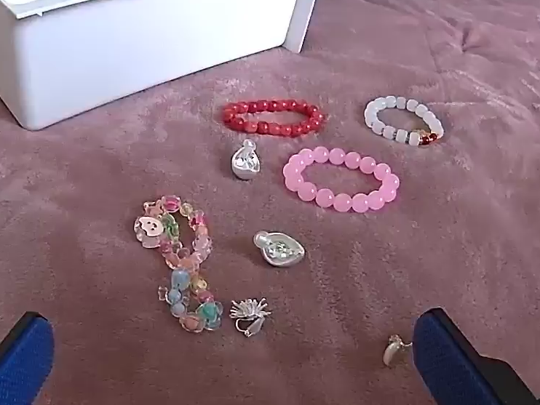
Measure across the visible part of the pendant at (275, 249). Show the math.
True size ≈ 2.6 cm
Edge pixels: (259, 248), (304, 252)
Apparent size = sqrt((304 - 259)^2 + (252 - 248)^2) = 45 px
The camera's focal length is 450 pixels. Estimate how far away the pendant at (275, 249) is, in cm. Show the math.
Depth = focal length * true size / apparent size = 450 * 2.6 / 45 = 26.0 cm
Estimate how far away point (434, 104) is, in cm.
36.1
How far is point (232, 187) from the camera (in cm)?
28.6
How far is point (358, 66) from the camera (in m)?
0.41
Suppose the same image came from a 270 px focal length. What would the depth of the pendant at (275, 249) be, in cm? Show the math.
Depth = focal length * true size / apparent size = 270 * 2.6 / 45 = 15.6 cm
